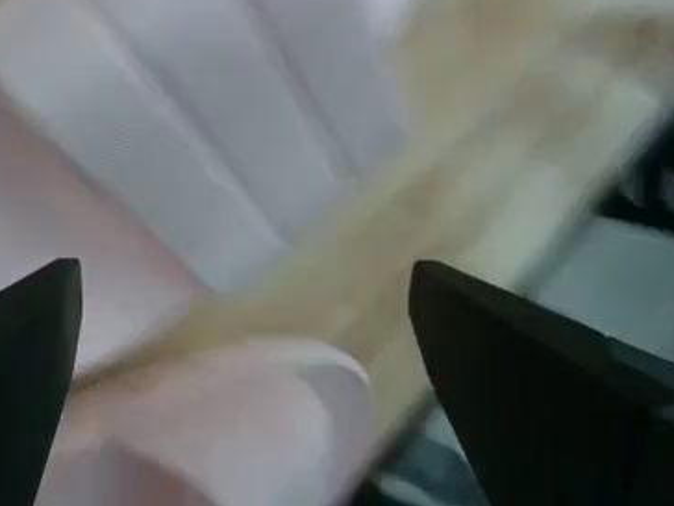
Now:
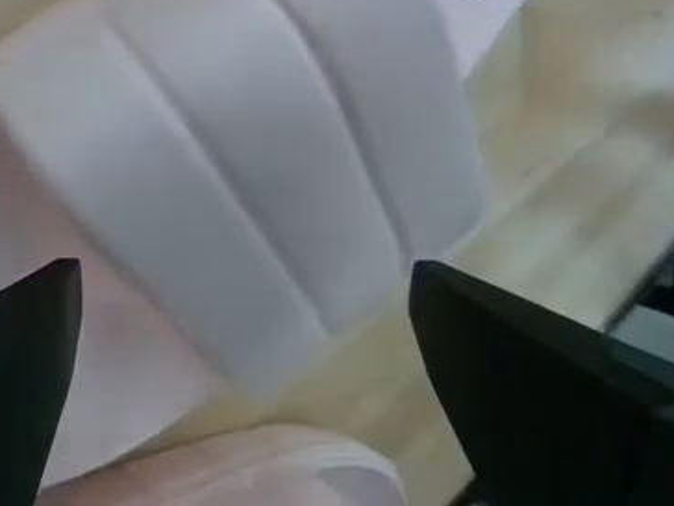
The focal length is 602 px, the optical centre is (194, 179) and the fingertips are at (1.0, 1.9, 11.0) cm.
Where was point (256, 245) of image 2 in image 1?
[215, 167]
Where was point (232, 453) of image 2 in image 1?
[221, 360]
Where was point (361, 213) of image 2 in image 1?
[305, 135]
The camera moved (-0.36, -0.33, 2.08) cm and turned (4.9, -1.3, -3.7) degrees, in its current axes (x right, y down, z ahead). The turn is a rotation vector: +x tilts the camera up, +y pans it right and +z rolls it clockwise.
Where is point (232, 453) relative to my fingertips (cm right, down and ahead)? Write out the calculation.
In image 1: (221, 360)
Lens distortion: small
Without the rotation = (221, 360) rotated by (-4.9, 1.3, 3.7) degrees = (222, 420)
Shift in y = 420 - 453 = -33 px
Pixels from centre = 420 - 179 = 241 px
Depth = (focal length × move down - pixels from centre × move ahead) / shift = (602 × (-0.33) - 241 × 2.08) / (-33) = (-198.66 - 501.28) / (-33) = -699.94 / (-33) = 21.2 cm
Right of the camera = (x - centre x) × depth / focal length = (232 - 194) × 21.2 / 602 = 1.3 cm
Down from the camera = (y - centre y) × depth / focal length = (453 - 179) × 21.2 / 602 = 9.6 cm
From the fingertips = (right, down, depth) - fingertips = (1.3, 9.6, 21.2) - (1.0, 1.9, 11.0) = (0.3, 7.7, 10.2) cm
Is that point where the fingertips would close? no
